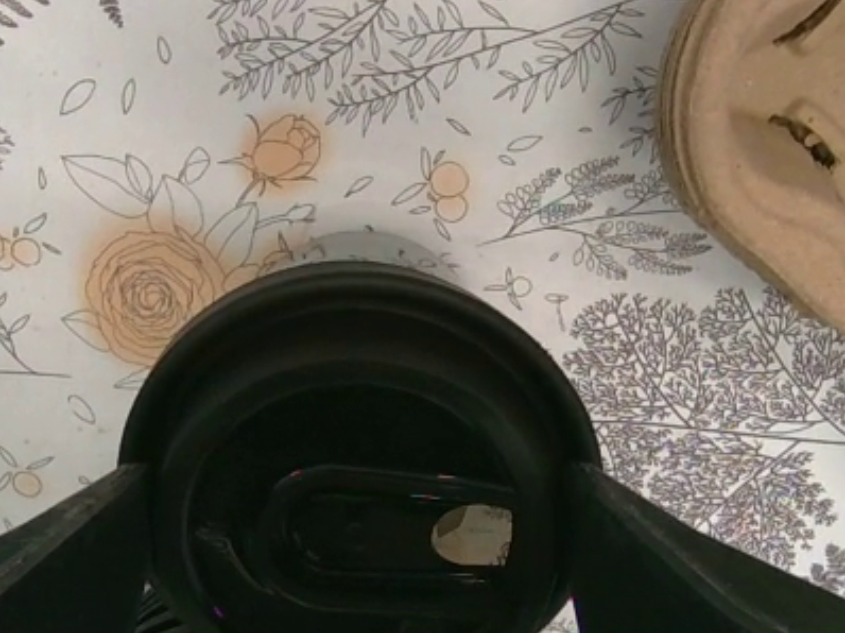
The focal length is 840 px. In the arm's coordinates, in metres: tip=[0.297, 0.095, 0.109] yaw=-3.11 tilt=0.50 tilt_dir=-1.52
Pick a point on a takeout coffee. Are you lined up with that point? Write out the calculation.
Takeout coffee: pixel (359, 476)
Going straight down, the gripper lands at: (356, 486)
Gap right in the picture: about 0.001 m
Gap up in the picture: about 0.004 m
Picture right, in the arm's axes = (cos(yaw), sin(yaw)) = (cos(-3.11), sin(-3.11)) = (-1.000, -0.032)
Picture up, in the arm's axes = (-sin(yaw), cos(yaw)) = (0.032, -1.000)
Move = gap right * picture right + gap up * picture up = 0.001 * (-1.000, -0.032) + 0.004 * (0.032, -1.000) = (-0.001, -0.004) m
New position = tip + move = (0.297, 0.095) + (-0.001, -0.004) = (0.296, 0.091) m
Distance to move = sqrt((-0.001)^2 + (-0.004)^2) = 0.004 m
Lined up (within 0.02 m)? 0.004 < 0.02, so yes
